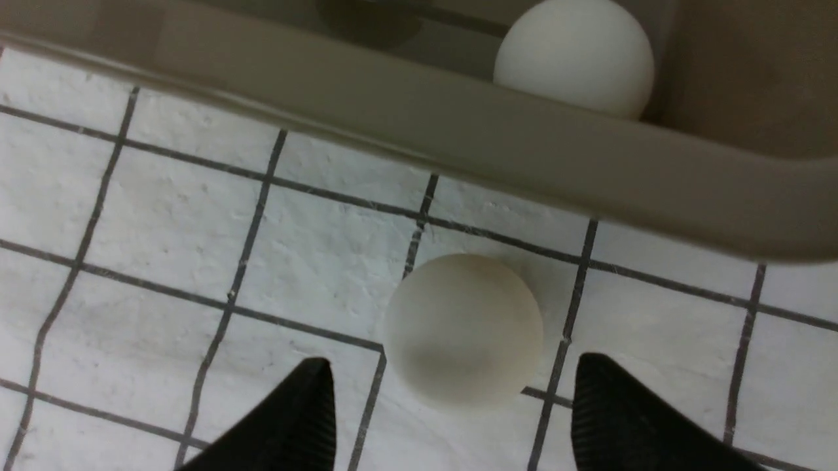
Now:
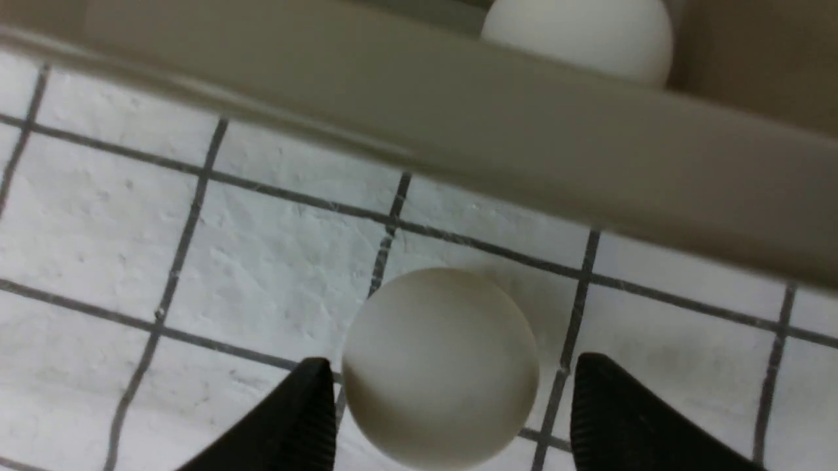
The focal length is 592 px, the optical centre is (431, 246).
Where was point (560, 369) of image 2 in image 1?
[563, 339]
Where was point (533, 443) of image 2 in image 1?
[540, 401]
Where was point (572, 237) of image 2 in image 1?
[573, 229]
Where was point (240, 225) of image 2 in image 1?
[296, 221]
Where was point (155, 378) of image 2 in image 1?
[229, 347]
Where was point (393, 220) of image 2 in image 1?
[422, 216]
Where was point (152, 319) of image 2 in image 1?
[225, 299]
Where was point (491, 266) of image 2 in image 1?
[505, 254]
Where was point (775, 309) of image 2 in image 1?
[747, 289]
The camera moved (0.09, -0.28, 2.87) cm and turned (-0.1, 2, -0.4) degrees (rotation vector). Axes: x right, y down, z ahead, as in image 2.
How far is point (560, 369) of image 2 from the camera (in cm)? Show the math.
Same point in image 1: (563, 339)
Lens distortion: small
With the camera's turn undone = (563, 339) rotated by (0.1, -2, 0.4) degrees = (541, 338)
Shift in y = 338 − 369 = -31 px
Pixels from centre = 338 − 246 = 92 px
Depth = (focal length × move down − pixels from centre × move ahead) / shift = (592 × (-0.28) − 92 × 2.87) / (-31) = (-165.76 − 264.04) / (-31) = -429.8 / (-31) = 13.9 cm
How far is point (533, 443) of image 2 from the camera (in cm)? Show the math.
Same point in image 1: (540, 401)
Lens distortion: small
With the camera's turn undone = (540, 401) rotated by (0.1, -2, 0.4) degrees = (518, 400)
Shift in y = 400 − 443 = -43 px
Pixels from centre = 400 − 246 = 154 px
Depth = (focal length × move down − pixels from centre × move ahead) / shift = (592 × (-0.28) − 154 × 2.87) / (-43) = (-165.76 − 441.98) / (-43) = -607.74 / (-43) = 14.1 cm
